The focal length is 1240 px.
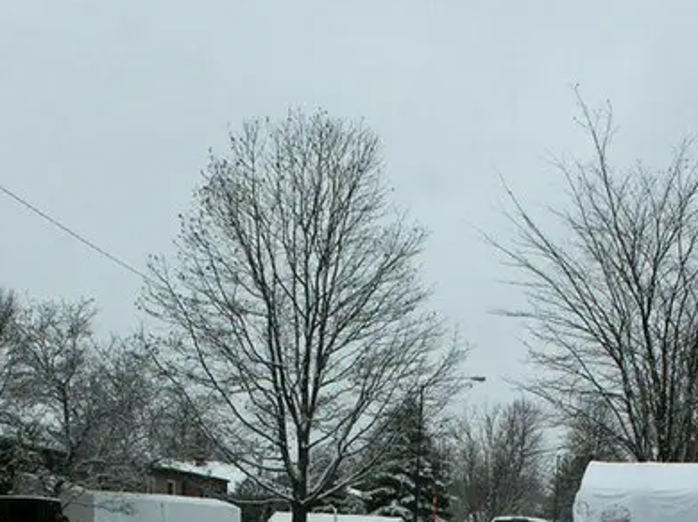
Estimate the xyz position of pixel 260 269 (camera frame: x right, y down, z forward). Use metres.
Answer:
(-3.56, 0.33, 49.66)

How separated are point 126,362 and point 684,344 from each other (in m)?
25.4

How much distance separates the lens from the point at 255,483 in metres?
52.7

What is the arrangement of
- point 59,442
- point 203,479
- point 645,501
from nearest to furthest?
point 645,501
point 59,442
point 203,479

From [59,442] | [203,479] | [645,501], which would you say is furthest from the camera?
[203,479]

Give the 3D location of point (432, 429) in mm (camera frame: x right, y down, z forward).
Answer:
(3830, 7780, 56626)

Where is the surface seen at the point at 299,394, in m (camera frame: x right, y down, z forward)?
(-2.01, 5.44, 50.27)

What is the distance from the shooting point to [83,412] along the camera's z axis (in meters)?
49.4

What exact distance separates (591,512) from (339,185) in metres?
21.5

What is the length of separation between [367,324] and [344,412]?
367 cm

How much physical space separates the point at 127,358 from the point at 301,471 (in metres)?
9.13

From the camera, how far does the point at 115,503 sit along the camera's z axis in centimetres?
4739

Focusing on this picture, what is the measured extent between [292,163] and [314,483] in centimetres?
1450

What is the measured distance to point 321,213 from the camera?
164 ft

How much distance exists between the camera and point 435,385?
5056cm

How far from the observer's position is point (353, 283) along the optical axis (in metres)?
50.1

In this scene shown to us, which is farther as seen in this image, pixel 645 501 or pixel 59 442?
pixel 59 442

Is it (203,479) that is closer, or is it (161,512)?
(161,512)

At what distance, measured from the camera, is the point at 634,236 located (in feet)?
122

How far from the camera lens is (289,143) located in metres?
49.9

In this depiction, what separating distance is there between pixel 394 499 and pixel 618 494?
137 ft

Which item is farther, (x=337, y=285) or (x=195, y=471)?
(x=195, y=471)

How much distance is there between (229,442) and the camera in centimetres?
4950
